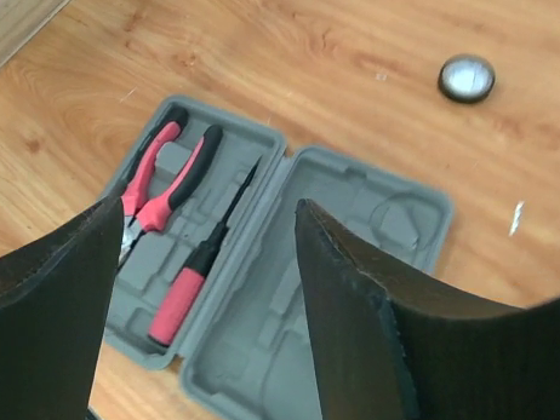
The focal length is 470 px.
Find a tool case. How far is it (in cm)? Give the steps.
Location: (240, 343)
Opposite edges: (181, 365), (321, 147)
Size in pixels = √((321 - 181)² + (365 - 147)²) = 259 px
Actual size ≈ 18.8 cm
Distance = focal length · actual size / size in pixels = 470 · 18.8 / 259 = 34.1 cm
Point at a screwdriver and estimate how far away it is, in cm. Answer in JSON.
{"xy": [173, 310], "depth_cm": 33.1}
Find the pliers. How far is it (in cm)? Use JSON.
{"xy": [147, 216], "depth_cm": 37.1}
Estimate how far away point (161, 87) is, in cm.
46.0
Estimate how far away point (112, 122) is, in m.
0.45
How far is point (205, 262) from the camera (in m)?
0.35
